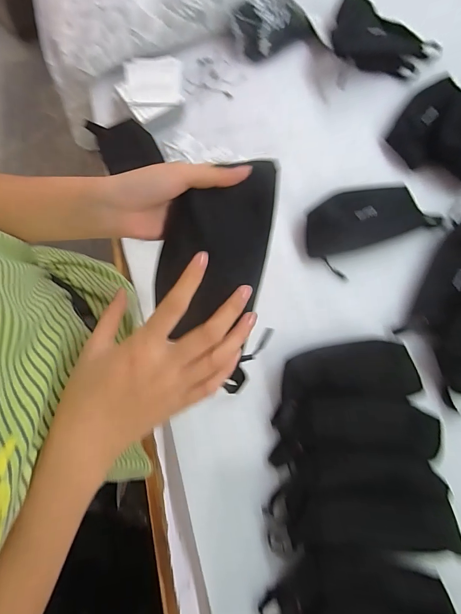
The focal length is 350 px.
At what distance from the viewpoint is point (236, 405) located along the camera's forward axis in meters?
0.538

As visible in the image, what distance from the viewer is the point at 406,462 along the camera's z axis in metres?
0.493

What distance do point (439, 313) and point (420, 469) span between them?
0.725ft

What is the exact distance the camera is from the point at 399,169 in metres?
0.612

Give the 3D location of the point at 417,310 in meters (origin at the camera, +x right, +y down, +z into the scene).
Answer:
(0.275, -0.003, 0.573)

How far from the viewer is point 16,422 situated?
0.226 meters

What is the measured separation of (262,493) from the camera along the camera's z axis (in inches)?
19.99

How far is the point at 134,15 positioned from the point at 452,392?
805 millimetres

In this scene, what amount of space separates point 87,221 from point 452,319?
539 mm

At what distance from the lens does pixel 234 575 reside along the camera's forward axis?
495 mm

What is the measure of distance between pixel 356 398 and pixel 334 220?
0.265 meters

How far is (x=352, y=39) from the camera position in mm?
592

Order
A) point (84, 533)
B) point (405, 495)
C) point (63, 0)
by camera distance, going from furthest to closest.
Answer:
point (84, 533) → point (63, 0) → point (405, 495)

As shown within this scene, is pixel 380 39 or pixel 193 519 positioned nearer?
pixel 193 519

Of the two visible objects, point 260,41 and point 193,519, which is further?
point 260,41

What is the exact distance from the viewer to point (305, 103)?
0.612 m

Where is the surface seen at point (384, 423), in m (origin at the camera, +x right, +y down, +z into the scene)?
(0.193, 0.142, 0.508)

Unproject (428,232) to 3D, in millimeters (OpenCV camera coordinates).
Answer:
(308, -125, 585)

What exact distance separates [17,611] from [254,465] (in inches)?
11.94

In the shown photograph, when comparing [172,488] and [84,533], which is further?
[84,533]

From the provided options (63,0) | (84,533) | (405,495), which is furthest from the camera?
(84,533)

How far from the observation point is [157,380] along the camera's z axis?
252 millimetres

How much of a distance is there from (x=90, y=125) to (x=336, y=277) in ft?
1.656
